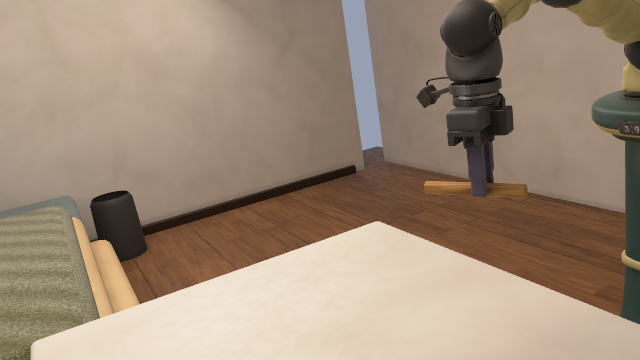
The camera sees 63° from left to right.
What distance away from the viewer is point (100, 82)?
13.125ft

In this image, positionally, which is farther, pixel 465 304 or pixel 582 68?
pixel 582 68

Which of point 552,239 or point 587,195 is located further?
point 587,195

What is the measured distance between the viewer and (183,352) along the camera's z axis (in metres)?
1.095

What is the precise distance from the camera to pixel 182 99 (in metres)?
4.312

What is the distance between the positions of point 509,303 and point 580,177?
2.734m

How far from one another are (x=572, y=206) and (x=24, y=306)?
10.486ft

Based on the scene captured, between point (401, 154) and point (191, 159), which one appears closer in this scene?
point (191, 159)

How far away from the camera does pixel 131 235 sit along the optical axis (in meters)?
3.807

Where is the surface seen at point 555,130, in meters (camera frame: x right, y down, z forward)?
(1.589, -0.334, 3.532)

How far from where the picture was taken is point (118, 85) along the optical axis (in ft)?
13.334

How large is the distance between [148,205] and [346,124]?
1.990 m

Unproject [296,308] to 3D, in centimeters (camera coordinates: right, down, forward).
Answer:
(-5.4, 29.5, 120.1)

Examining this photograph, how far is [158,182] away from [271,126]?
110.3cm

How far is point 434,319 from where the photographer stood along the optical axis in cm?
106.8

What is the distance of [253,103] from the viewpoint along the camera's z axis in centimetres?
460.9

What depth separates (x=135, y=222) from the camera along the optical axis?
3844 millimetres

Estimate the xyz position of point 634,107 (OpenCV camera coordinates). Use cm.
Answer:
(64.8, -14.9, 107.9)

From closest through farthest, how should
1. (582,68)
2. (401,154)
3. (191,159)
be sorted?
(582,68) → (191,159) → (401,154)

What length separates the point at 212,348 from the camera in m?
1.093

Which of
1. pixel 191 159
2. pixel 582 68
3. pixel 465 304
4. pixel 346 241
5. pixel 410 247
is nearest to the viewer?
pixel 465 304

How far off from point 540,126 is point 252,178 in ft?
7.953

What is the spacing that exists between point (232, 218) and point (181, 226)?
1.424 feet
